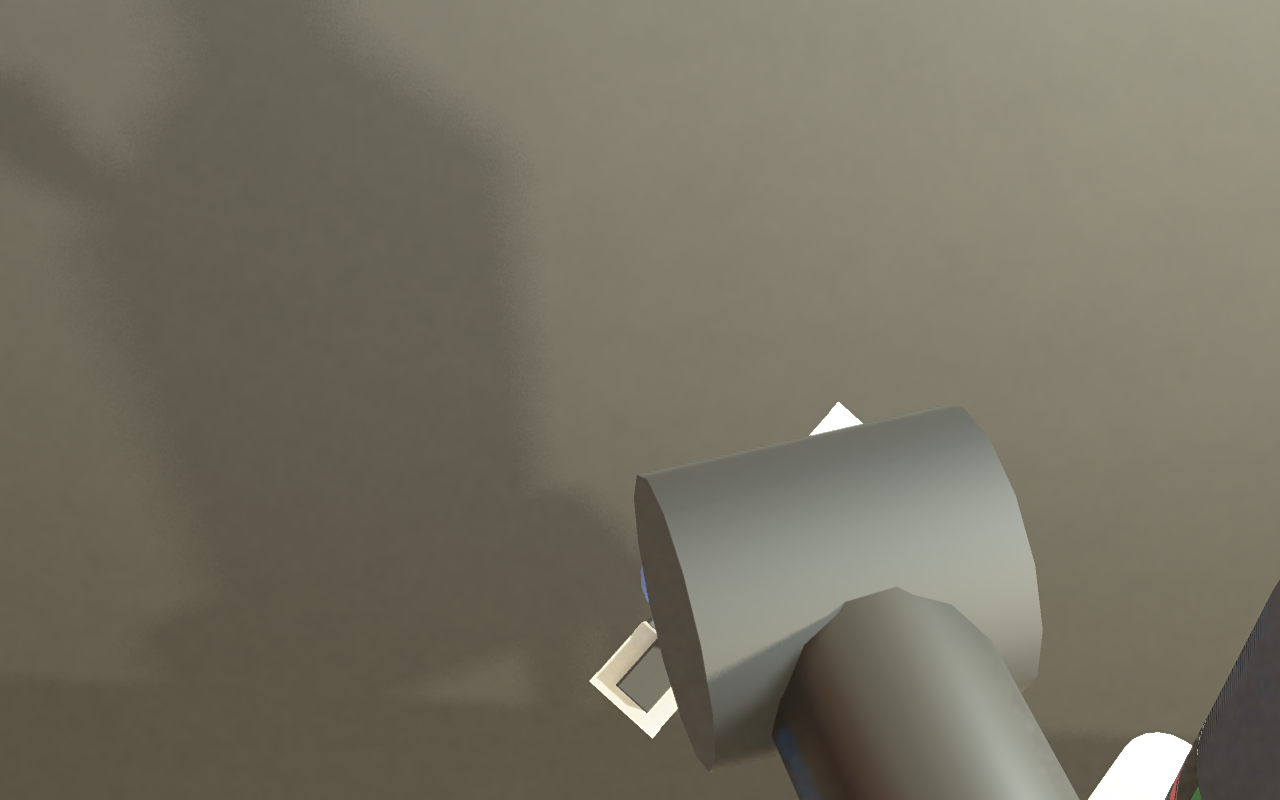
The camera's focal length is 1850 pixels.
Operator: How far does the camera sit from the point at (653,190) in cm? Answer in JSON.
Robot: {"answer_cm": 99.6}
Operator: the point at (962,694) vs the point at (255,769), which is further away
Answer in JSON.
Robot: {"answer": "point at (255,769)"}
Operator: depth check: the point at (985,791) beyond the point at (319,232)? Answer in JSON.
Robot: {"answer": false}
